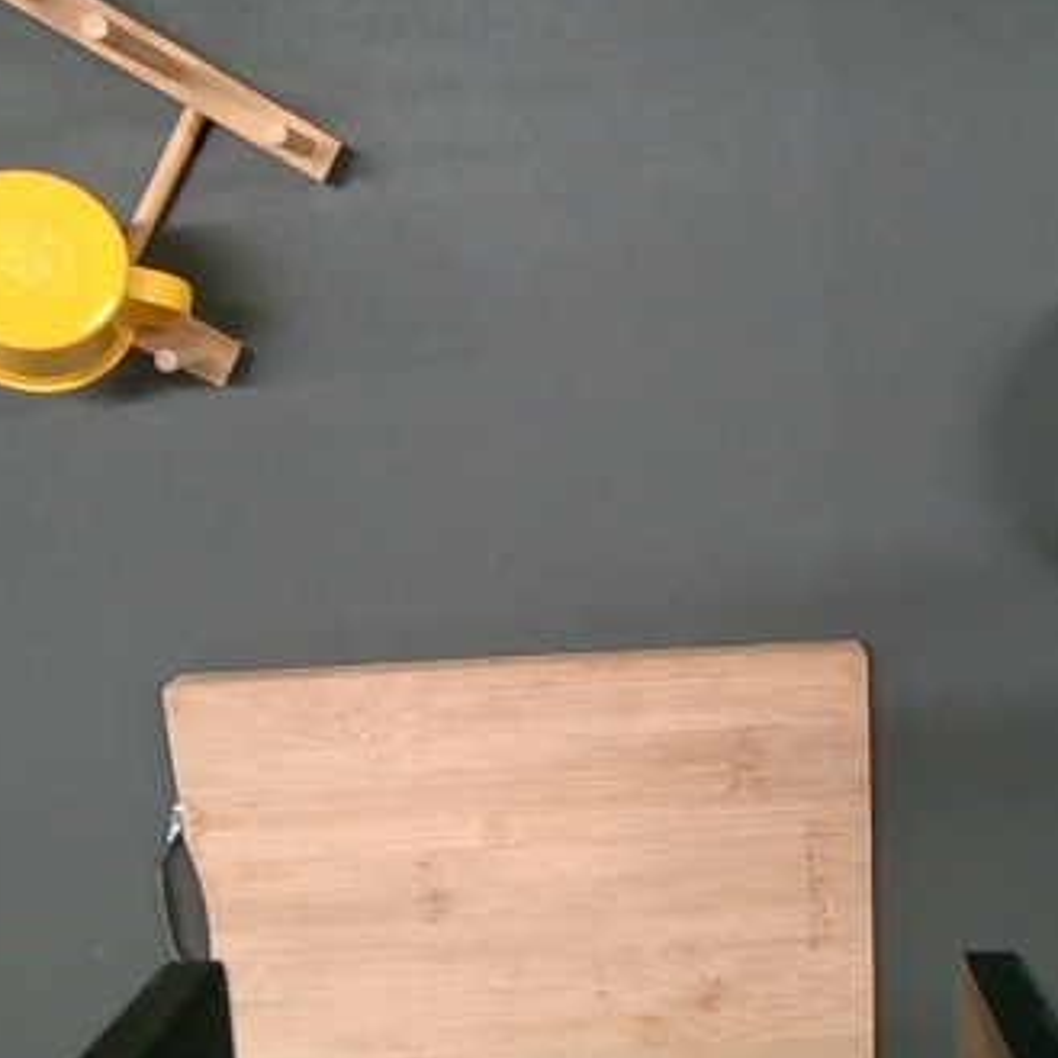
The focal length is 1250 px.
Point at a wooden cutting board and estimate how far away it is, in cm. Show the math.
Position in the image: (557, 882)
Endpoints: (207, 901), (869, 868)
Apparent size = √((869 − 207)² + (901 − 868)²) = 663 px
Physical size ≈ 32.4 cm
Distance = focal length × physical size ÷ apparent size = 1250 × 32.4 ÷ 663 = 61.1 cm
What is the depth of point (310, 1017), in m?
0.623
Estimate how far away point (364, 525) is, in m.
0.581
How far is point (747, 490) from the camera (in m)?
0.578
